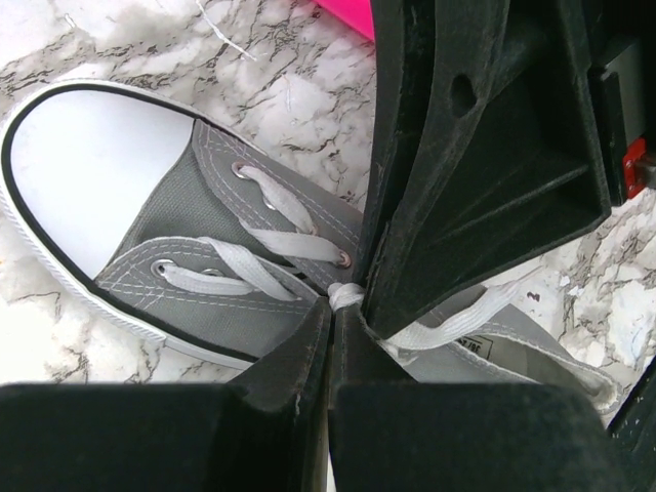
> What's the depth of the point at (190,95) in this frame?
A: 37.2 in
B: 17.7 in
C: 8.4 in
C: 8.4 in
> Could you estimate how far the point at (205,353) is from the camera?
A: 7.0 in
B: 14.2 in
C: 3.5 in
A: 7.0 in
> I'd like to know which is nearer the camera: the point at (422,297) or the point at (571,115).
A: the point at (422,297)
B: the point at (571,115)
B: the point at (571,115)
> What is the depth value of the point at (195,454)?
A: 1.2 in
B: 0.5 in
C: 0.7 in
D: 2.0 in
A: 1.2 in
> In this image, which is closer: the point at (156,318) or the point at (393,57)?
A: the point at (156,318)
B: the point at (393,57)
B: the point at (393,57)
> Not the pixel distance, the real one: how far is the point at (195,454) from the point at (393,57)?
A: 7.6 in
B: 4.3 in
B: 4.3 in
